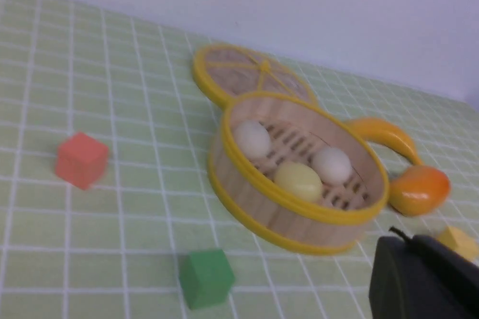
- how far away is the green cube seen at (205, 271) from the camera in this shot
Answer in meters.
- 0.371 m
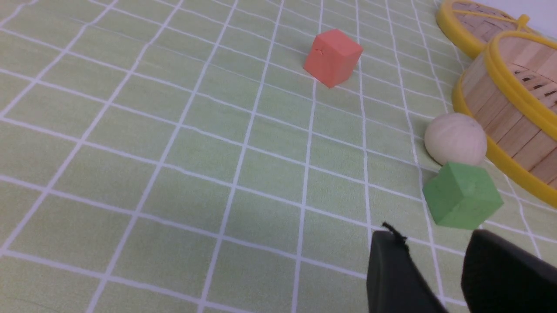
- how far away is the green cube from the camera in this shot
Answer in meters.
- 0.268 m
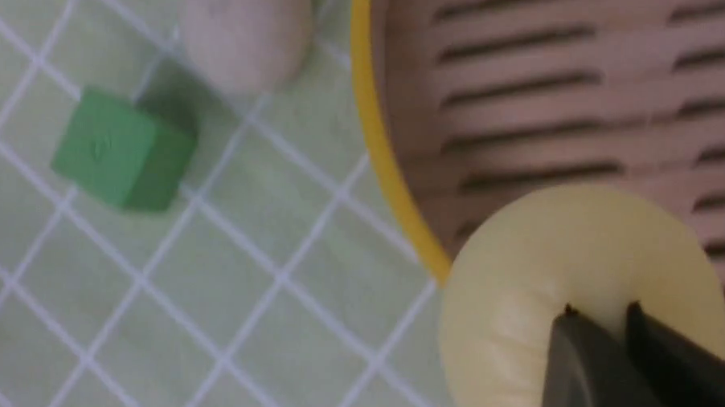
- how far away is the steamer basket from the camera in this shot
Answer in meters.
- 0.237 m
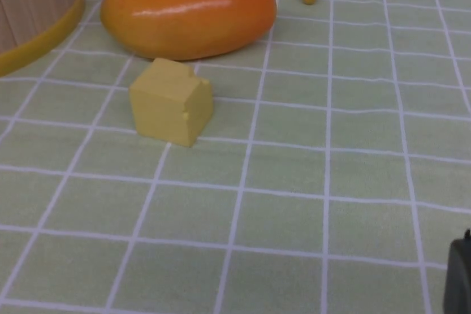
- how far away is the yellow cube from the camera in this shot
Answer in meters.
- 0.290 m
